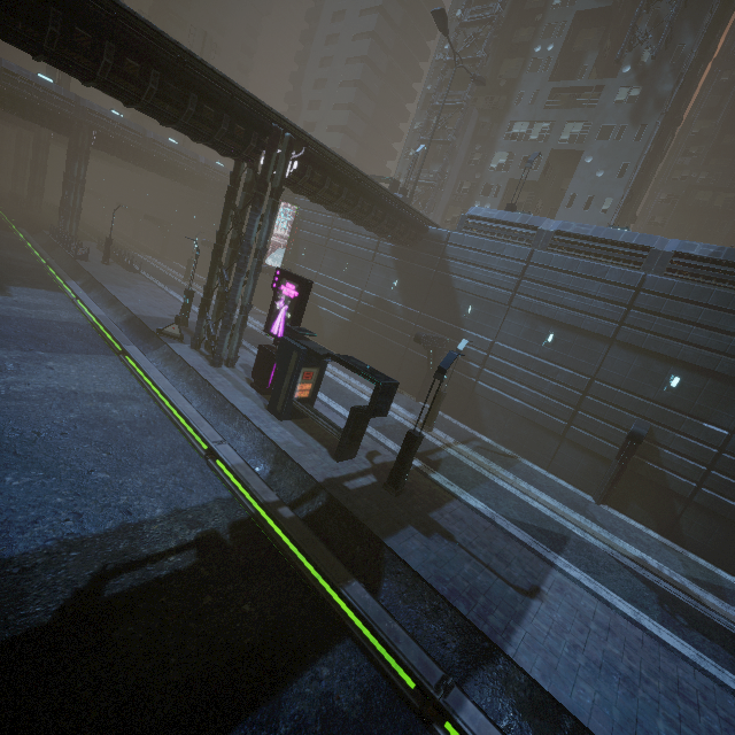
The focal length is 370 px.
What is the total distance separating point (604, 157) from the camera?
32.4 metres

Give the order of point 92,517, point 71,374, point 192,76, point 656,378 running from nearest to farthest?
1. point 92,517
2. point 192,76
3. point 71,374
4. point 656,378

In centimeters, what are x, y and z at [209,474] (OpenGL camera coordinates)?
(-552, -376, -1285)

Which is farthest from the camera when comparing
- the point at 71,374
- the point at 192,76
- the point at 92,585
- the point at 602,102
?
the point at 602,102

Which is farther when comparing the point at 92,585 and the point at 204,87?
the point at 204,87

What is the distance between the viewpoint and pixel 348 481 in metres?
13.4

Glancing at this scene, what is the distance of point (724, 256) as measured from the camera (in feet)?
57.7

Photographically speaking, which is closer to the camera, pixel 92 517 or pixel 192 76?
pixel 92 517

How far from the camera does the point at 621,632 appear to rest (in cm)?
1071

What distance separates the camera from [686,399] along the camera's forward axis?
59.0 feet

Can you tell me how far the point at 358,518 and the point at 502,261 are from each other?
18.9m

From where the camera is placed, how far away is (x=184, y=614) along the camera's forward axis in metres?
8.11

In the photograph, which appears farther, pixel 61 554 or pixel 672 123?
pixel 672 123

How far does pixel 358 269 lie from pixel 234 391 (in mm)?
17653

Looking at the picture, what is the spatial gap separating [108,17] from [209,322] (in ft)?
39.1

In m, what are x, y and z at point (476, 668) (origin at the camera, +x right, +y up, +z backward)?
(2.57, -7.14, -8.70)

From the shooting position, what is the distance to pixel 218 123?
1475 centimetres

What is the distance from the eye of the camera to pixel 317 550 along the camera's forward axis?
10.2 meters

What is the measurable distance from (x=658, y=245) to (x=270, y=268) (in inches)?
1115

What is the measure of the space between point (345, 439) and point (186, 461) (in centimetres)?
573

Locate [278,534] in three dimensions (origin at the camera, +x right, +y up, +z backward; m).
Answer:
(-2.67, -5.01, -11.01)

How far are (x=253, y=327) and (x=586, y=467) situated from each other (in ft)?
84.2

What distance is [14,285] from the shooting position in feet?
79.6
